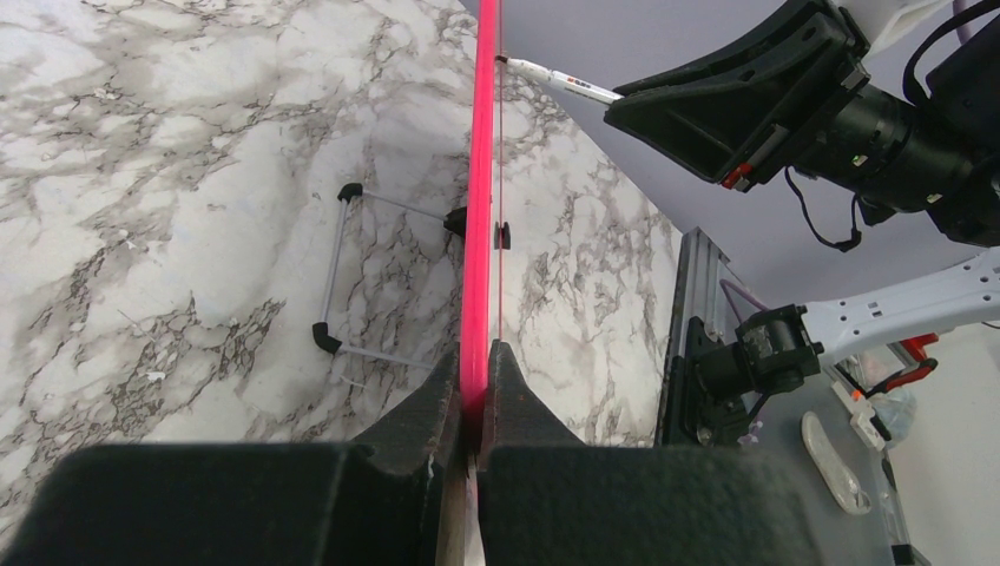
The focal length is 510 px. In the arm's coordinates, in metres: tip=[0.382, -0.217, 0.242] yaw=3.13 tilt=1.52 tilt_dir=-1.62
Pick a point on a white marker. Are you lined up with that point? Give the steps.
White marker: at (532, 71)
Spot straight below the gripper: (268, 507)
Gap right in the image: about 0.044 m
Gap up in the image: about 0.218 m
Image right, in the arm's axes = (cos(yaw), sin(yaw)) = (cos(3.13), sin(3.13)) = (-1.000, 0.012)
Image up, in the arm's axes = (-sin(yaw), cos(yaw)) = (-0.012, -1.000)
Move = gap right * image right + gap up * image up = 0.044 * (-1.000, 0.012) + 0.218 * (-0.012, -1.000) = (-0.047, -0.217) m
Goal = tip + move = (0.382, -0.217) + (-0.047, -0.217) = (0.335, -0.434) m
Length of the move = sqrt((-0.047)^2 + (-0.217)^2) = 0.222 m
Lined up (within 0.02 m)? 0.222 >= 0.02, so no
